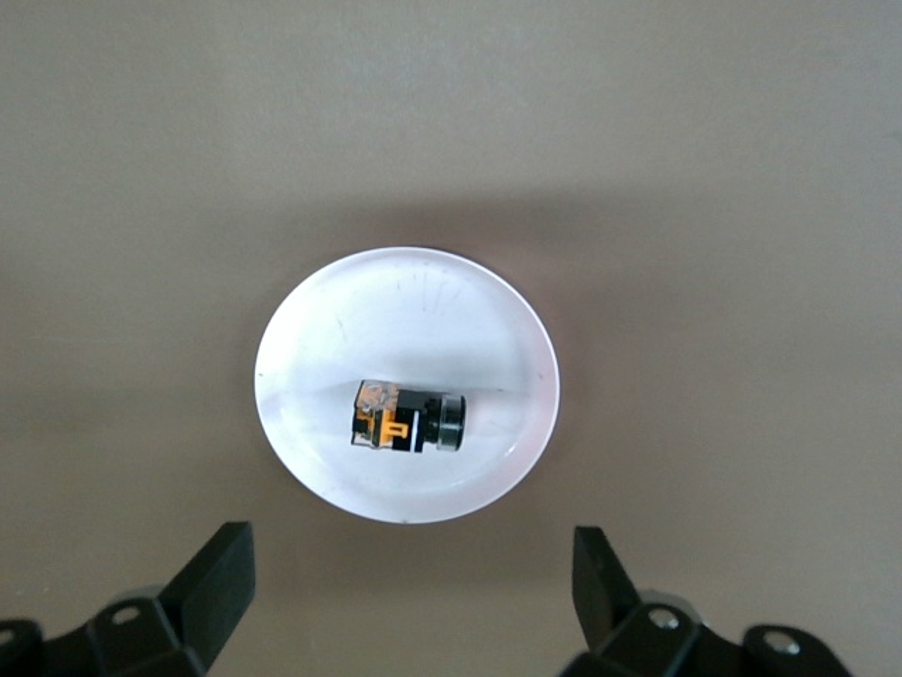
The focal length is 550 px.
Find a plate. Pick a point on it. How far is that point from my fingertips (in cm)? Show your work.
Where the fingertips would meet: pixel (418, 539), depth ≈ 16.4 cm
Plate: pixel (417, 318), depth ≈ 33.2 cm
Ahead = object depth - fingertip depth = 33.2 - 16.4 = 16.8 cm
Right of the fingertips ≈ -1.1 cm
Down from the fingertips ≈ -7.4 cm
Distance = √(ahead² + right² + down²) = √(16.8² + (-1.1)² + (-7.4)²) = 18.4 cm
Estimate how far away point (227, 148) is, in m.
0.302
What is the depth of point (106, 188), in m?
0.308
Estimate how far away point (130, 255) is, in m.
0.321
